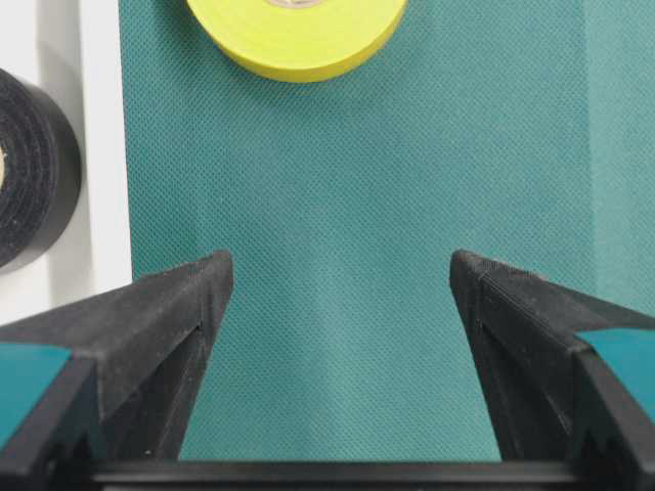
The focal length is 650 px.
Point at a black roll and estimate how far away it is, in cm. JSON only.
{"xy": [32, 175], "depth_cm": 19.4}
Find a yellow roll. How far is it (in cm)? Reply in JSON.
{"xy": [297, 36], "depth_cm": 19.9}
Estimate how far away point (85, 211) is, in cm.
21.4
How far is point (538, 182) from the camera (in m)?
0.22
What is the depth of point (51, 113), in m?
0.20
